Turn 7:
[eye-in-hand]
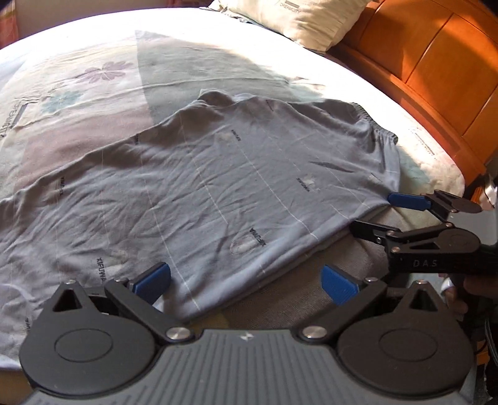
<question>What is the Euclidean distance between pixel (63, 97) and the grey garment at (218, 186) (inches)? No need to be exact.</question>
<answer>My estimate is 12 inches.</answer>
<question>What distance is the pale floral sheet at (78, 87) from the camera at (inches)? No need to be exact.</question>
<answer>Maybe 10 inches.</answer>
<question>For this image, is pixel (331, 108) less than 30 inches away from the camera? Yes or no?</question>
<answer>yes</answer>
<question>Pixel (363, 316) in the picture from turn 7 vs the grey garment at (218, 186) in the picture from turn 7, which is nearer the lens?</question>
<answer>Pixel (363, 316) in the picture from turn 7 is nearer.</answer>
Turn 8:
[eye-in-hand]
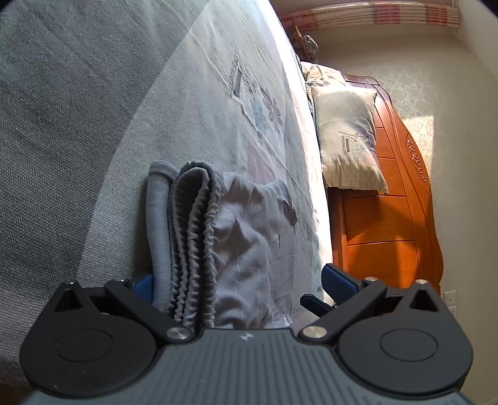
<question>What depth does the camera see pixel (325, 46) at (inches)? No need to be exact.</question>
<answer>About 79 inches.</answer>
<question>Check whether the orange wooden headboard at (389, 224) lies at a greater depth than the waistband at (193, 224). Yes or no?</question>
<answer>yes</answer>
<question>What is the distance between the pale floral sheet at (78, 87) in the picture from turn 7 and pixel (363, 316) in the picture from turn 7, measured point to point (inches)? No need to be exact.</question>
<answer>Best guess: 17 inches.</answer>
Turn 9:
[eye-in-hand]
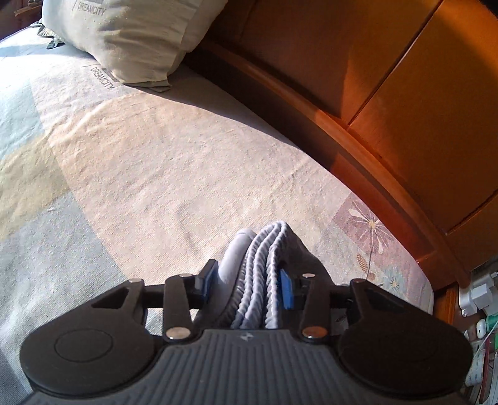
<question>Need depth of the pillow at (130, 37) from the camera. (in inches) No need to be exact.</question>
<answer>About 10 inches from the camera.</answer>
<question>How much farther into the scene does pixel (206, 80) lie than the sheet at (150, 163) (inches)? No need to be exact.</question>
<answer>5 inches farther.</answer>
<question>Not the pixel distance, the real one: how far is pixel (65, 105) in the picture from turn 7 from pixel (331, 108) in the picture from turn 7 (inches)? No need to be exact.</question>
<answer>Just about 16 inches.</answer>
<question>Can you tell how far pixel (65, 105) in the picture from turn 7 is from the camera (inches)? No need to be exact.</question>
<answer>Pixel (65, 105) in the picture from turn 7 sits about 9 inches away.</answer>
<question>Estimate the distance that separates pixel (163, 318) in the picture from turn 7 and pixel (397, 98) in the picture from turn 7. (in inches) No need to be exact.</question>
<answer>34 inches or so.</answer>
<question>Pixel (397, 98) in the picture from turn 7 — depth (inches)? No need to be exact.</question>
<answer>Pixel (397, 98) in the picture from turn 7 sits about 24 inches away.</answer>
